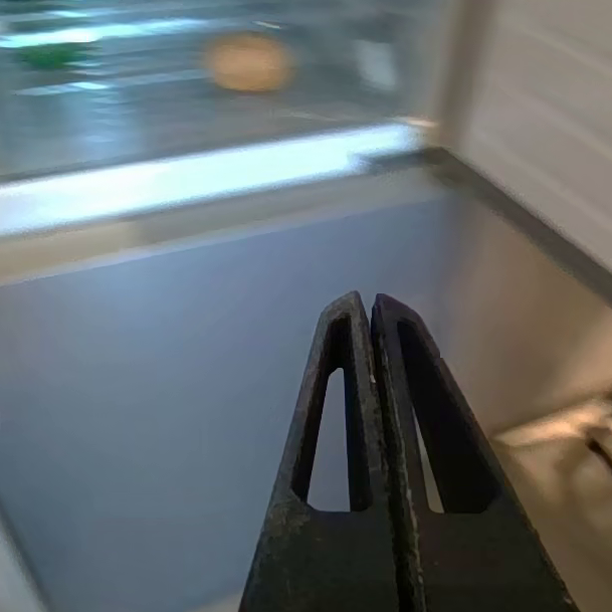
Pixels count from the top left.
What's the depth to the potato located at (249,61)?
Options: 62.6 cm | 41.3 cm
62.6 cm
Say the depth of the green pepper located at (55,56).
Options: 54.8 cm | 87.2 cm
54.8 cm
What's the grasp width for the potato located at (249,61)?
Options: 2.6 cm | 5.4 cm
5.4 cm
